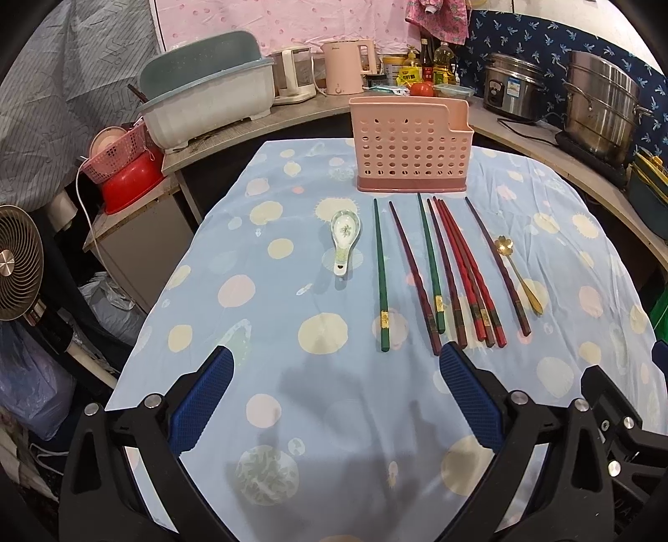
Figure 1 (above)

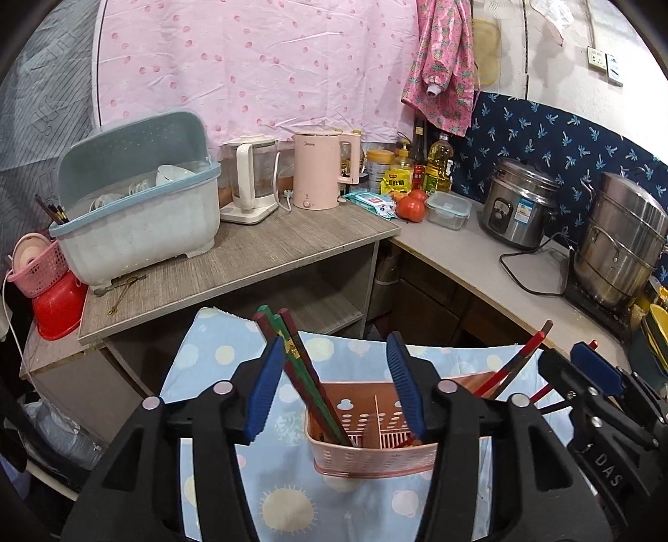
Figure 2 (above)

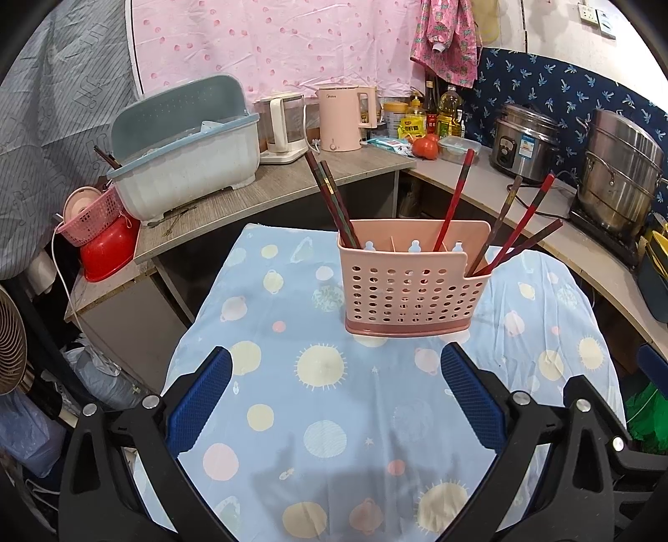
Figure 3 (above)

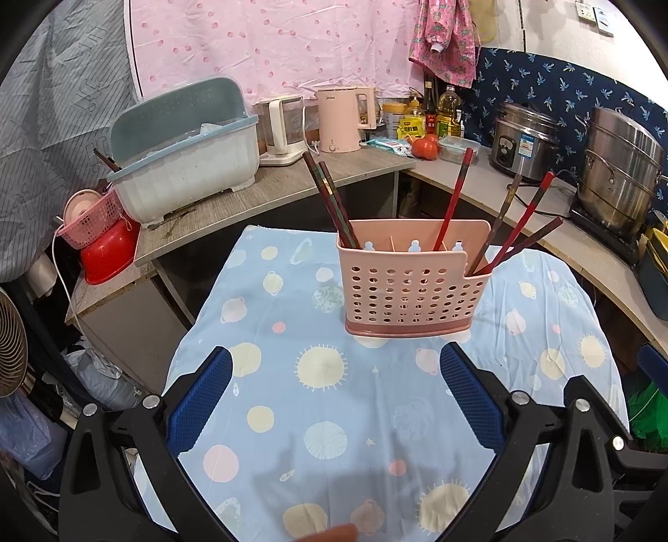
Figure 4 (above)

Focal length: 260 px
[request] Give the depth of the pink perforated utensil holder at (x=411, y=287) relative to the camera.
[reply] 0.277 m
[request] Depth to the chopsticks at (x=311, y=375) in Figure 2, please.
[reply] 0.197 m
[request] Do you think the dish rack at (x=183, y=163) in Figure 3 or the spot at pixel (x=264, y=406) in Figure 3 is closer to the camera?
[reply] The spot at pixel (x=264, y=406) in Figure 3
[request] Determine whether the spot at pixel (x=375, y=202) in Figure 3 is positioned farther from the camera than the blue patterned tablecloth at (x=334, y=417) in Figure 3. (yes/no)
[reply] Yes
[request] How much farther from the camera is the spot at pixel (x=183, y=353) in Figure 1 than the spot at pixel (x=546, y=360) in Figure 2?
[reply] 0.110 m
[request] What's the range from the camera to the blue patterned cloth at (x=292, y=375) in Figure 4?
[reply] 0.304 m
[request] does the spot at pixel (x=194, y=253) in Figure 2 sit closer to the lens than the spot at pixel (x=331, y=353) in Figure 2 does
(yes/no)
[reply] No
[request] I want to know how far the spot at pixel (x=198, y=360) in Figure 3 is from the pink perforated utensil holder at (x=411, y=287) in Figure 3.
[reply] 0.306 m
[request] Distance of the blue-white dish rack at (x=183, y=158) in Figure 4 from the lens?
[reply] 0.465 m
